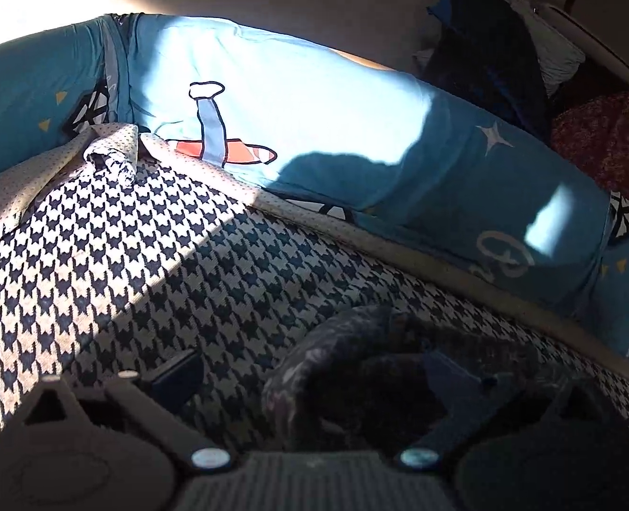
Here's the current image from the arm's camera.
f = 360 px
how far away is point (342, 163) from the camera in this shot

15 in from the camera.

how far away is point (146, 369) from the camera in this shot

9 in from the camera.

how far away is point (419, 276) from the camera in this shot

14 in from the camera.

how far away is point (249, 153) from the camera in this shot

16 in from the camera.

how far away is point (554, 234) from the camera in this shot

13 in from the camera.

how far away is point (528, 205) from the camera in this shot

14 in from the camera.

